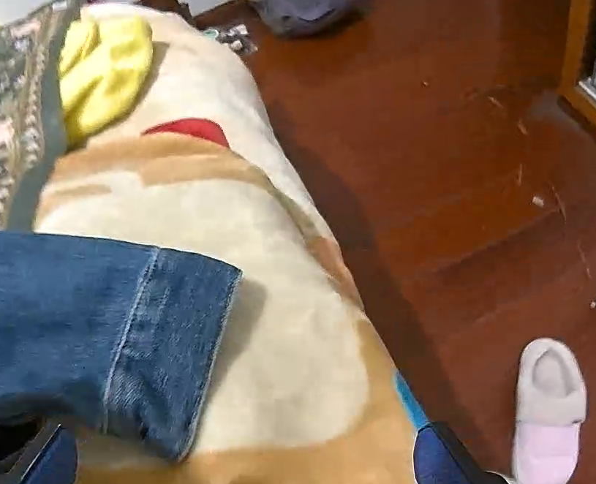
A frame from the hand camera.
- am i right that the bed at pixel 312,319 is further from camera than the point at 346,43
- No
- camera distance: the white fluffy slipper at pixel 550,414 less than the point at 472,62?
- Yes
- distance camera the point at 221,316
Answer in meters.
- ~0.205 m
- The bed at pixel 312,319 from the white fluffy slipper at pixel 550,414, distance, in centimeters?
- ~56.1 cm
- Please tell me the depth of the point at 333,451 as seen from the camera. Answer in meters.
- ~0.182 m
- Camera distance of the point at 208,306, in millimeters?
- ~205 mm
